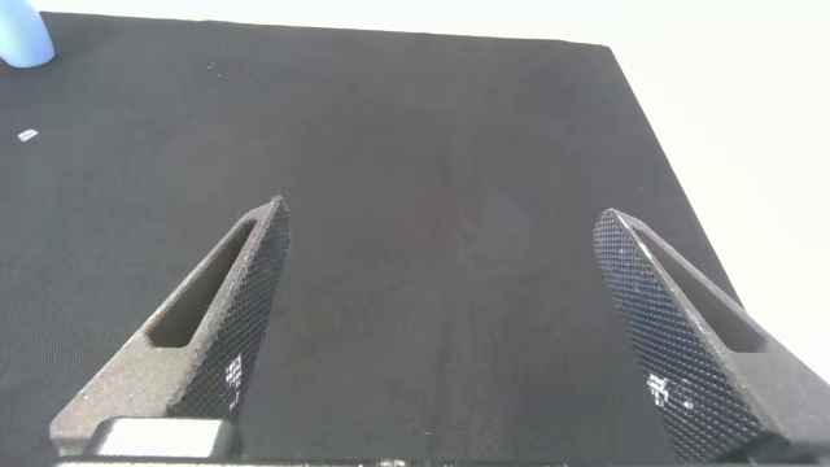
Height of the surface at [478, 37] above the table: 0.0 centimeters
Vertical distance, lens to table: 27.0 centimeters
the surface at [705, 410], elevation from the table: 19.0 centimeters
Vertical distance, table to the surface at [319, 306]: 0.0 centimeters
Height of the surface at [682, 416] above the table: 18.2 centimeters
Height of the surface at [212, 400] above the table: 18.9 centimeters
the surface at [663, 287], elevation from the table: 19.3 centimeters
